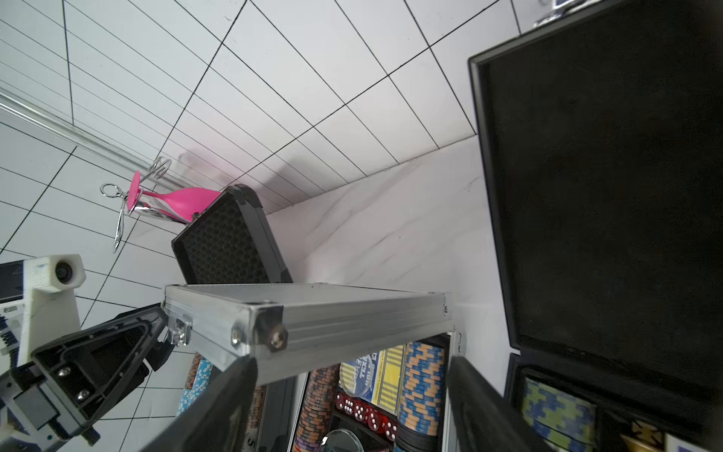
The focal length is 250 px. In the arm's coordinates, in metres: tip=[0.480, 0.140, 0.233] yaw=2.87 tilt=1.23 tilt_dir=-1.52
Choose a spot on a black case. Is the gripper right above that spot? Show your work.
Black case: at (631, 390)
Spot straight below the gripper: (515, 405)
Gap right in the image ≈ 0.078 m
Gap up in the image ≈ 0.003 m
Image right, in the arm's axes = (cos(yaw), sin(yaw)) = (cos(2.87), sin(2.87)) = (-0.963, 0.268)
Image up, in the arm's axes = (-sin(yaw), cos(yaw)) = (-0.268, -0.963)
Move = gap right × image right + gap up × image up = 0.078 × (-0.963, 0.268) + 0.003 × (-0.268, -0.963) = (-0.076, 0.018) m
New position = tip + move = (0.480, 0.140) + (-0.076, 0.018) = (0.404, 0.158) m
Distance to move = √((-0.076)² + 0.018²) = 0.078 m
Lined up (within 0.02 m)? 0.078 ≥ 0.02, so no
